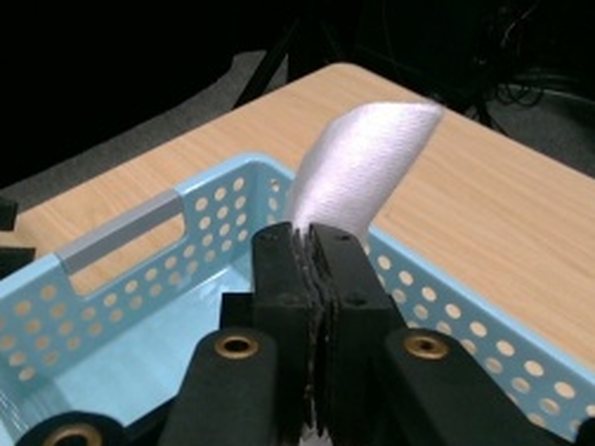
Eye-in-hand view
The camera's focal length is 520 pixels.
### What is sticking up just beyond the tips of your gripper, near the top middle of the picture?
It is a piece of white, textured cloth or paper towel.

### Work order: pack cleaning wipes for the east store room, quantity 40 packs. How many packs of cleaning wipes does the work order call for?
The work order calls for 40 packs of cleaning wipes.

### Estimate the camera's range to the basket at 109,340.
317 mm

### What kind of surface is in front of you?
A light wooden tabletop.

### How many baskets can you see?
One basket.

